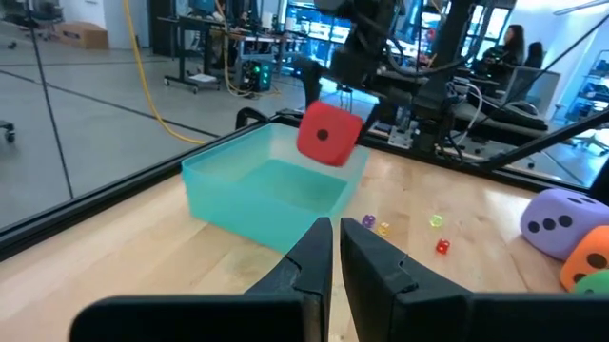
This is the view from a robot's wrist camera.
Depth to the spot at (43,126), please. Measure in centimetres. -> Around 259.1 cm
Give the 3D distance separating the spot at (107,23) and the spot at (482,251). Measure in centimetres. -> Around 685.4 cm
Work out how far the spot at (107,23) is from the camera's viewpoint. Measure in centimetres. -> Around 540.7 cm
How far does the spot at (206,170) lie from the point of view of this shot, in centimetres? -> Around 39.6 cm
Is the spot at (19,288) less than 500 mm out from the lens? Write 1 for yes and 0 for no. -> 1
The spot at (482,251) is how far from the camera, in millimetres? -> Around 419 mm
